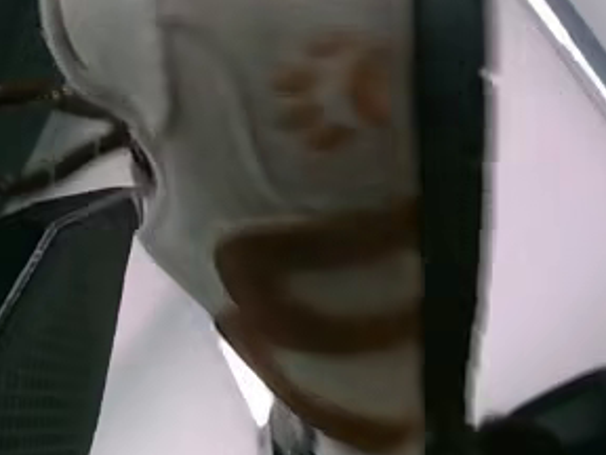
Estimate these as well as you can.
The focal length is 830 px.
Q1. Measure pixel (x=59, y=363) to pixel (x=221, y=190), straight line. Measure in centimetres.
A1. about 2.9 centimetres

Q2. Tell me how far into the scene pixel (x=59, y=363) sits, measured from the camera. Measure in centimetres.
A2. about 8.3 centimetres

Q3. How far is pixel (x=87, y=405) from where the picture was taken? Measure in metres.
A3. about 0.091 metres

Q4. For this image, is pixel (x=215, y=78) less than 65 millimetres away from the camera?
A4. no

